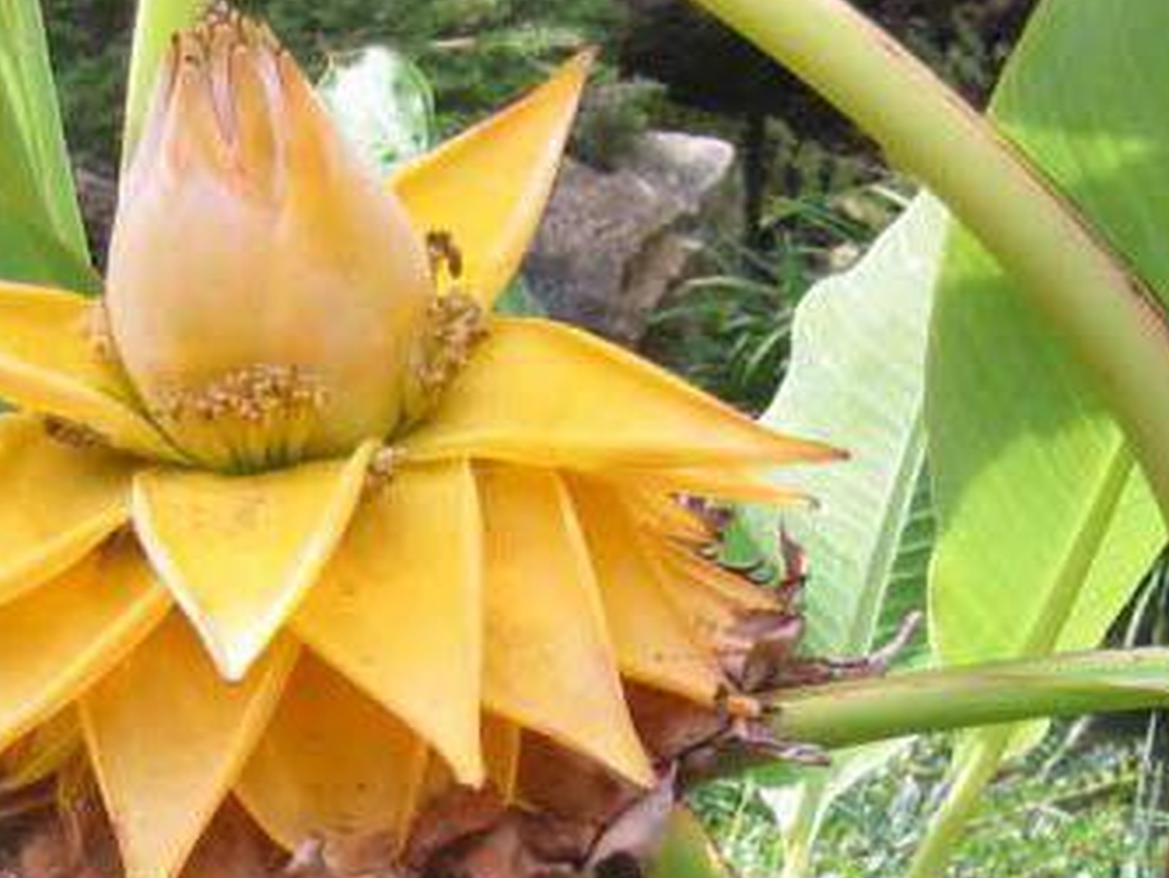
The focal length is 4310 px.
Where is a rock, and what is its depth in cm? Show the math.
Location: (628, 232)
Edge pixels: (551, 313), (712, 138)
Apparent span = sqrt((712 - 551)^2 + (313 - 138)^2) = 238 px
Physical span: about 21.7 cm
Distance from the camera = focal length * physical span / apparent span = 4310 * 21.7 / 238 = 393.0 cm
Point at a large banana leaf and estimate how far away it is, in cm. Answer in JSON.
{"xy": [859, 491], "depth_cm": 139.2}
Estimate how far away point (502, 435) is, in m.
0.913
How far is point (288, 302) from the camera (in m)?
0.915
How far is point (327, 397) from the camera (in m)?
0.927
